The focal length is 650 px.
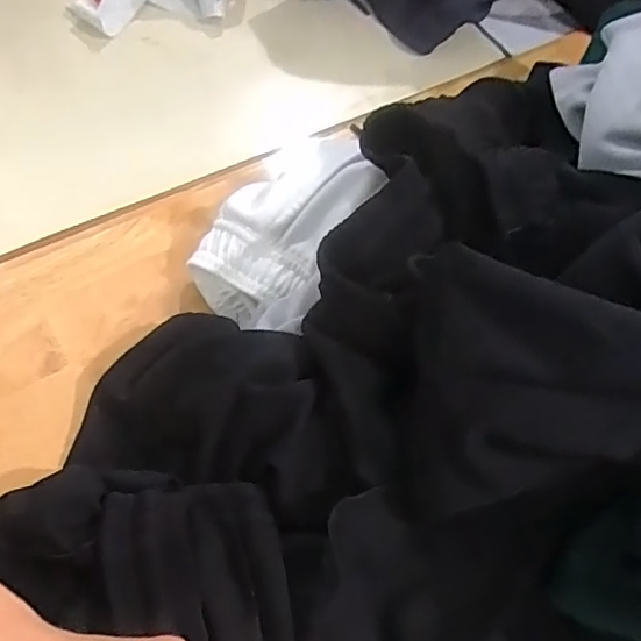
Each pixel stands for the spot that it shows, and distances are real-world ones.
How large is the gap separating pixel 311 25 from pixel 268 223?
0.327 m

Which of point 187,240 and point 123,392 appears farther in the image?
point 187,240

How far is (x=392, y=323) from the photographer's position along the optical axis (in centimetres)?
35.1

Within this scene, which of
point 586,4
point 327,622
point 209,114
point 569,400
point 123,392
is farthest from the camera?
point 586,4

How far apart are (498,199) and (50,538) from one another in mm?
306

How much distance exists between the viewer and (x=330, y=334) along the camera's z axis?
377 millimetres

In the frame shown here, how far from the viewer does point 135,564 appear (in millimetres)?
305

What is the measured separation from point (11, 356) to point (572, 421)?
343 mm

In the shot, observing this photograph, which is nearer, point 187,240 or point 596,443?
point 596,443

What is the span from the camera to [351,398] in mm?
365

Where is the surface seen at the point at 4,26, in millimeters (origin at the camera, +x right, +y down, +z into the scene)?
(-293, -272, 579)

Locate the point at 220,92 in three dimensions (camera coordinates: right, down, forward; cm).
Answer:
(-10.1, -22.5, 64.2)

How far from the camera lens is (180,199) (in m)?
0.510

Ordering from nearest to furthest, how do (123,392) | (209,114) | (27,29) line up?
(123,392)
(27,29)
(209,114)

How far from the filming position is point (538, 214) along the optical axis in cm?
37.7

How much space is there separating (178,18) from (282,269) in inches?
13.25

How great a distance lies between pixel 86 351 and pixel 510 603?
0.300 meters

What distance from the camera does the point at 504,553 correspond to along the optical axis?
1.085 ft

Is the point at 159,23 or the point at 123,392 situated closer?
the point at 123,392

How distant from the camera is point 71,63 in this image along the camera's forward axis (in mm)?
583

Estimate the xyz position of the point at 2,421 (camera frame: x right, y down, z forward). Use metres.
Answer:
(-0.207, 0.066, 0.401)

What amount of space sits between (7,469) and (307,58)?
0.486 metres

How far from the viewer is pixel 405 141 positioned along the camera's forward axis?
16.41 inches
